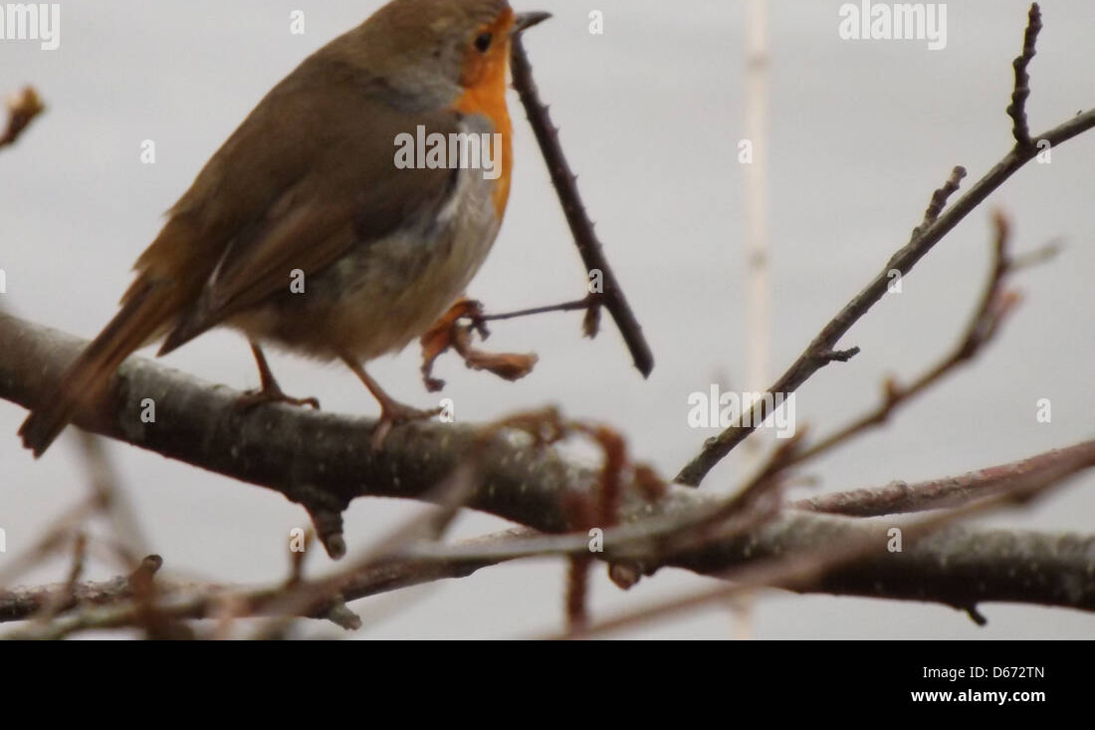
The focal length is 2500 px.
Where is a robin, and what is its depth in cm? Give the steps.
Location: (334, 204)
Edge pixels: (35, 453), (547, 14)
Apparent size = sqrt((547 - 35)**2 + (453 - 14)**2) = 674 px
Physical size ~ 13.3 cm
Distance from the camera = focal length * physical size / apparent size = 2500 * 13.3 / 674 = 49.3 cm
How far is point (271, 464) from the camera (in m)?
0.412
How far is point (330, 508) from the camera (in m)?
0.408
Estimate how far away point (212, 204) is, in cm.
48.6
